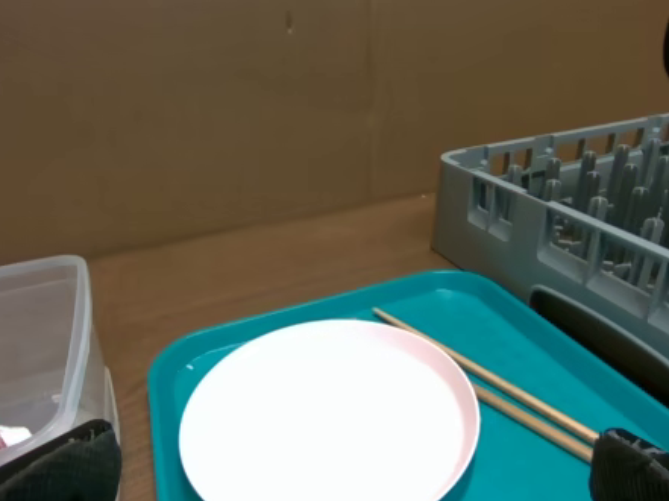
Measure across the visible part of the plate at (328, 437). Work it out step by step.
Real size ≈ 18.0 cm
Edge pixels: (179, 431), (478, 431)
Size in pixels = 478 − 179 = 299 px
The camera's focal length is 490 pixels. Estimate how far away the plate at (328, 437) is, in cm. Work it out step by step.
Depth = focal length × real size / size in pixels = 490 × 18.0 / 299 = 29.5 cm
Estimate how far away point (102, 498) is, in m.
0.089
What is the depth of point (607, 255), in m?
0.368
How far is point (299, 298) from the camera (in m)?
0.472
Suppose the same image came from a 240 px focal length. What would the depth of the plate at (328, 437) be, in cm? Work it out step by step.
Depth = focal length × real size / size in pixels = 240 × 18.0 / 299 = 14.4 cm
